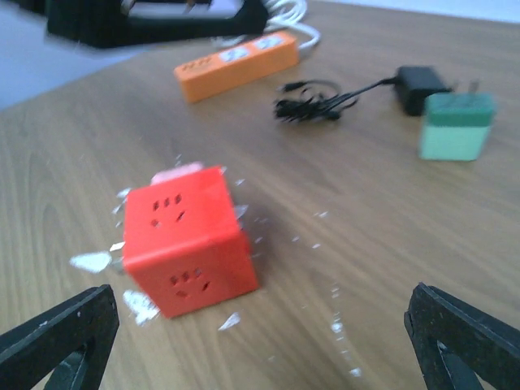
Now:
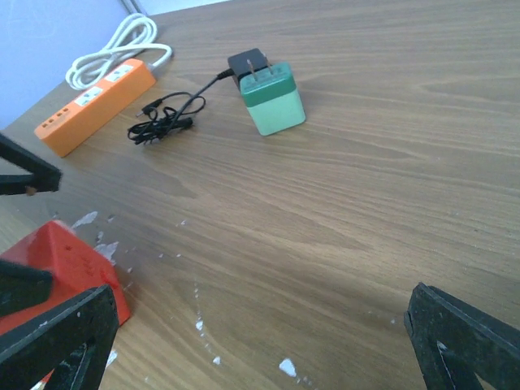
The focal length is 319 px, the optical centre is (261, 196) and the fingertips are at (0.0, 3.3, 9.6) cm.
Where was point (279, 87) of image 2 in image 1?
[474, 117]
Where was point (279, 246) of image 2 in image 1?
[435, 279]
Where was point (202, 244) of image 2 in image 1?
[345, 246]
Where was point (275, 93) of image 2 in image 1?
[465, 122]
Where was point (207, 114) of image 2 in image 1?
[354, 113]
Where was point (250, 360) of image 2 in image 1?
[395, 388]
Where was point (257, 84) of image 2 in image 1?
[451, 106]
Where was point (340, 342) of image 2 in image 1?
out of view
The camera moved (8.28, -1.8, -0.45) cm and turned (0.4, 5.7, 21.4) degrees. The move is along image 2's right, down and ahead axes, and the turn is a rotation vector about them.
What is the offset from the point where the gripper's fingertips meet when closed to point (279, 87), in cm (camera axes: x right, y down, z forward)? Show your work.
In image 1: (474, 117)
Lens distortion: small
Without the rotation = (474, 117) rotated by (-0.4, -5.7, -21.4) degrees = (391, 61)
Shift in x = 391 - 279 = 112 px
Pixels from centre = 391 - 261 = 130 px
Depth = (focal length · move right - pixels from centre · move ahead) / shift = (319 · 8.28 - 130 · (-0.45)) / 112 = (2641.32 - (-58.5)) / 112 = 2699.82 / 112 = 24.1 cm
Right of the camera = (x - centre x) · depth / focal length = (279 - 261) · 24.1 / 319 = 1.4 cm
Down from the camera = (y - centre y) · depth / focal length = (87 - 196) · 24.1 / 319 = -8.2 cm
From the fingertips = (right, down, depth) - fingertips = (1.4, -8.2, 24.1) - (0.0, 3.3, 9.6) = (1.4, -11.5, 14.5) cm
Is that point where the fingertips would close? no
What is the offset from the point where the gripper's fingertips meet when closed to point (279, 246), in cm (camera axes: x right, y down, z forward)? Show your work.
In image 1: (435, 279)
Lens distortion: small
Without the rotation = (435, 279) rotated by (-0.4, -5.7, -21.4) degrees = (414, 217)
Shift in x = 414 - 279 = 135 px
Pixels from centre = 414 - 261 = 153 px
Depth = (focal length · move right - pixels from centre · move ahead) / shift = (319 · 8.28 - 153 · (-0.45)) / 135 = (2641.32 - (-68.85)) / 135 = 2710.17 / 135 = 20.1 cm
Right of the camera = (x - centre x) · depth / focal length = (279 - 261) · 20.1 / 319 = 1.1 cm
Down from the camera = (y - centre y) · depth / focal length = (246 - 196) · 20.1 / 319 = 3.2 cm
From the fingertips = (right, down, depth) - fingertips = (1.1, 3.2, 20.1) - (0.0, 3.3, 9.6) = (1.1, -0.1, 10.5) cm
Is that point where the fingertips would close? no
